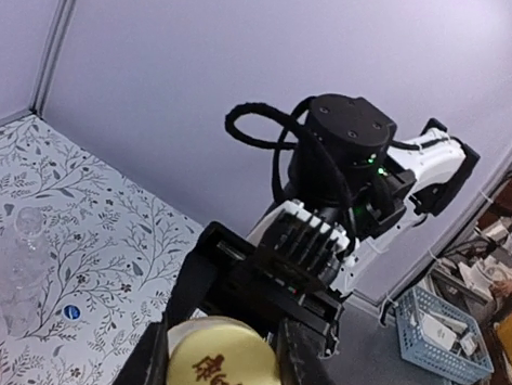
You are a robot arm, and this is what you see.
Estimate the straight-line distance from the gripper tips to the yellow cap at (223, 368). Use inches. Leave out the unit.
0.6
